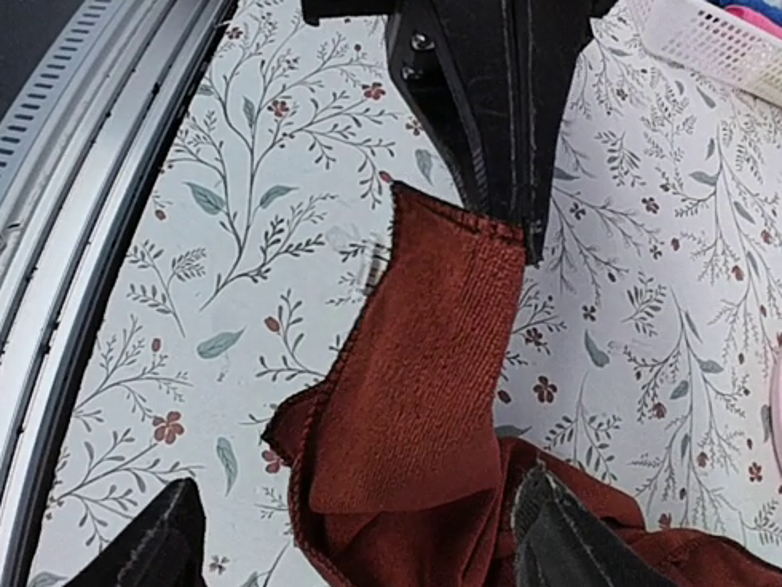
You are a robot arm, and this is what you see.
The approach depth from the fingertips to the metal rail @ (x=34, y=248) is about 0.21 meters.
The left/right gap between the gripper fingers and the metal rail @ (x=34, y=248) measures 0.21 meters to the left.
